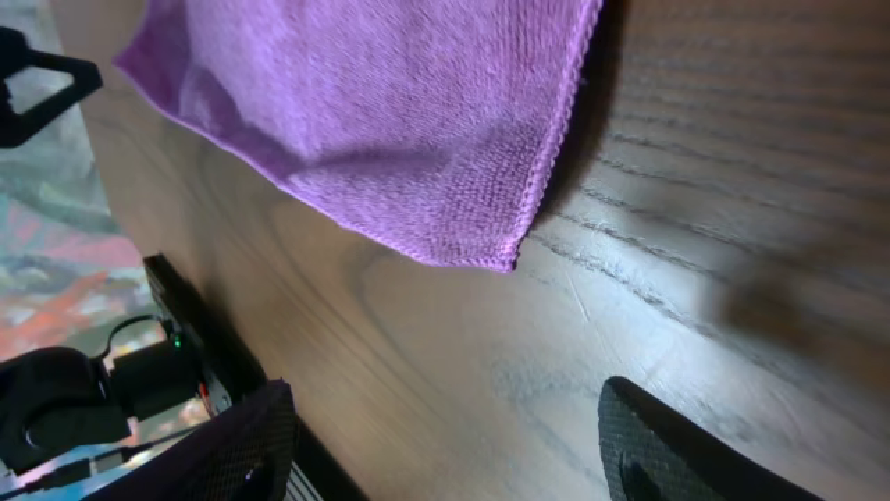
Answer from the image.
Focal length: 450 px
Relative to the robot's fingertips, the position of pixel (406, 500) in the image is lower.
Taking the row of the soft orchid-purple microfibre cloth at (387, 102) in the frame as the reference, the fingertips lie below it.
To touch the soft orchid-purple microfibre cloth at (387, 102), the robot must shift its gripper 19 mm left, 53 mm up and 87 mm forward.
